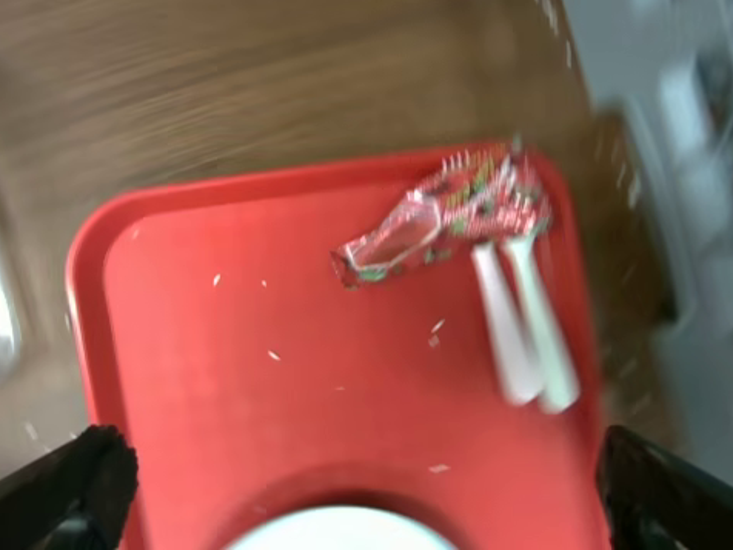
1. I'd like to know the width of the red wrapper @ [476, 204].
5.0 centimetres.
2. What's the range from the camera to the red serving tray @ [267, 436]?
30.0 centimetres.
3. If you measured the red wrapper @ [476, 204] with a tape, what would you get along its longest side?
11.6 centimetres.
